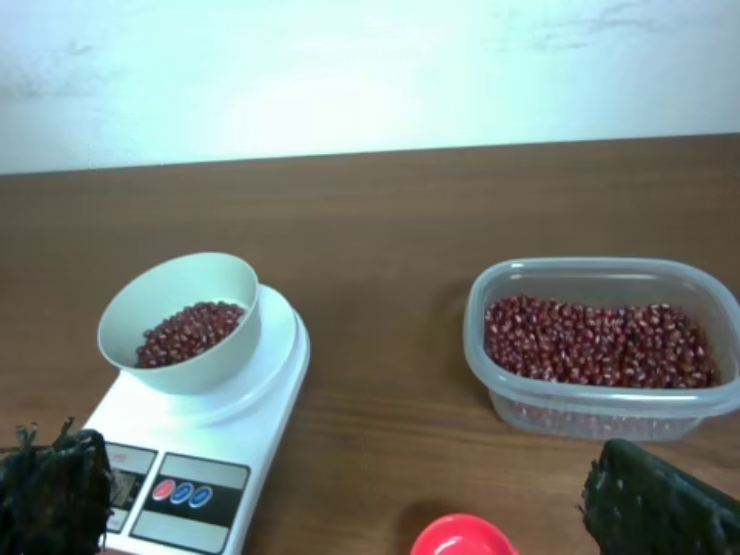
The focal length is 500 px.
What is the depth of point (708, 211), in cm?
47.9
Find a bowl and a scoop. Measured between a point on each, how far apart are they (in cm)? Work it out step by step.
Bowl: pixel (208, 276), depth ≈ 41.8 cm
Scoop: pixel (461, 534), depth ≈ 27.4 cm
Gap across the image ≈ 23.0 cm
Depth gap = 41.8 − 27.4 = 14.4 cm
Distance = √(gap across the image² + depth gap²) = √(23.0² + 14.4²) = 27.1 cm
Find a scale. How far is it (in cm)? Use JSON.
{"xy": [191, 441], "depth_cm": 35.4}
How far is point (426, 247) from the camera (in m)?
0.510
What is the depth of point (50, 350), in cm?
48.6
